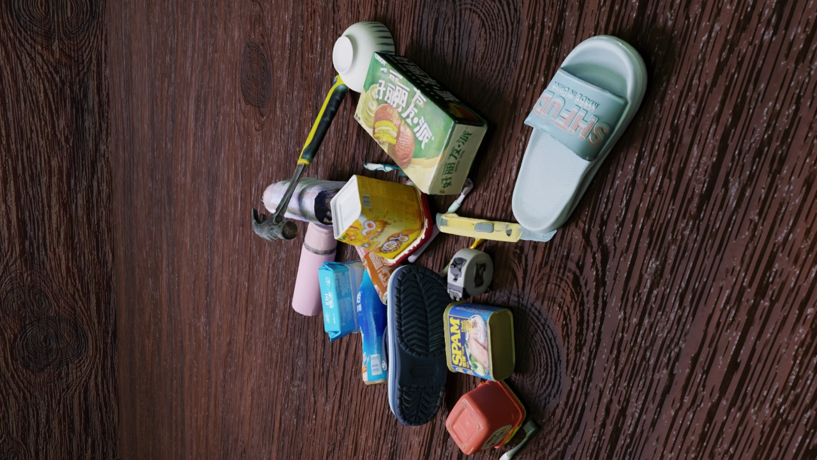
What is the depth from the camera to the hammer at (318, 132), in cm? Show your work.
Edge pixels: (337, 76), (279, 239)
Real span parallel to the image plane ≈ 29.1 cm
Apparent span = √((337 − 279)² + (239 − 76)²) = 173 px
Focal length ≈ 590 px
Depth = focal length × real span / apparent span = 590 × 29.1 / 173 = 99.2 cm
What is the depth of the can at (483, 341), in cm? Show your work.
Edge pixels: (480, 304), (480, 378)
Real span parallel to the image plane ≈ 10.2 cm
Apparent span = 378 − 304 = 74 px
Depth = focal length × real span / apparent span = 590 × 10.2 / 74 = 81.3 cm
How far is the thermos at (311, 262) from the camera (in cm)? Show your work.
Edge pixels: (323, 225), (306, 316)
Real span parallel to the image plane ≈ 18.2 cm
Apparent span = √((323 − 306)² + (316 − 225)²) = 93 px
Depth = focal length × real span / apparent span = 590 × 18.2 / 93 = 115.5 cm
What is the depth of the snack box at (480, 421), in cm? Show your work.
Edge pixels: (454, 441), (516, 395)
Real span parallel to the image plane ≈ 10.6 cm
Apparent span = √((516 − 454)² + (441 − 395)²) = 77 px
Depth = focal length × real span / apparent span = 590 × 10.6 / 77 = 81.2 cm
